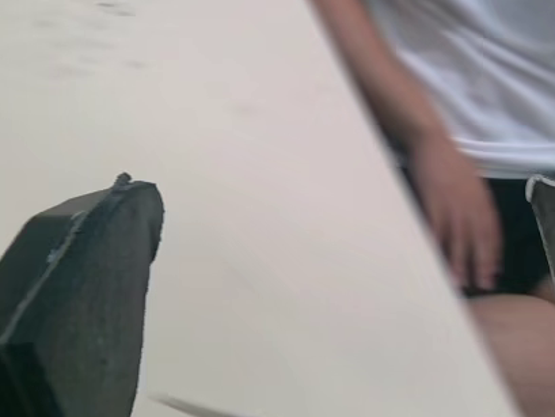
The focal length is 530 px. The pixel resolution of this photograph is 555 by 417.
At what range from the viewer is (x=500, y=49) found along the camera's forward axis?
2.131ft

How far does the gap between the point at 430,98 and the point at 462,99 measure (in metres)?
0.074

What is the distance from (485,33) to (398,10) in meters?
0.112

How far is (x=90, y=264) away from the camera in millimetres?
70

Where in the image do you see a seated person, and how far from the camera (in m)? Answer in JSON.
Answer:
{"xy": [485, 0], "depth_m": 0.626}

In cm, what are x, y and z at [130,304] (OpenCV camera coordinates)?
(-2.3, 1.5, 8.7)

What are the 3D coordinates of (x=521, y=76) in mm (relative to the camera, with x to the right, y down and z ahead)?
(314, -169, 664)

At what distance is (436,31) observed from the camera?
655 mm

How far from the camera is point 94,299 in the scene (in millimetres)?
71

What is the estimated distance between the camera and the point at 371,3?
2.218 feet

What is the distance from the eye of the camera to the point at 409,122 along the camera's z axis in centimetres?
58.8

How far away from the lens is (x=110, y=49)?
312mm

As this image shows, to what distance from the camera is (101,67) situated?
11.85 inches
